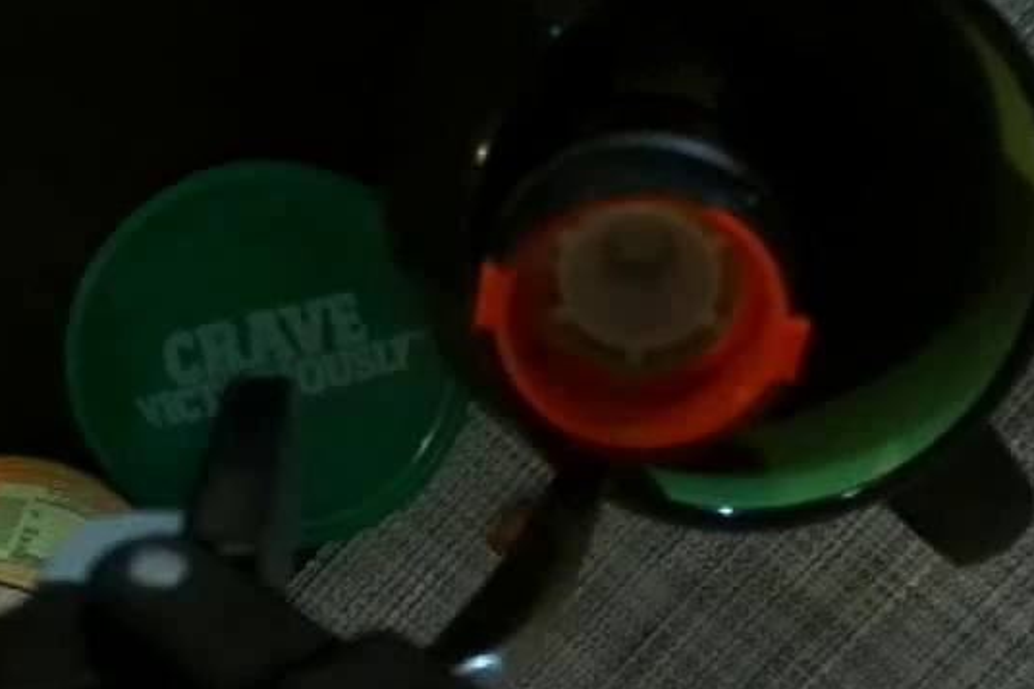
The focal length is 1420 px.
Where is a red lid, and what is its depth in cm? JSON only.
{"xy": [637, 319], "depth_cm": 19.7}
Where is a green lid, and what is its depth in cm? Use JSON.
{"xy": [244, 280], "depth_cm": 31.6}
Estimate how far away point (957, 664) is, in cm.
36.5
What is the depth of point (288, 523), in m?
0.15
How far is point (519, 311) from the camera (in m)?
0.20
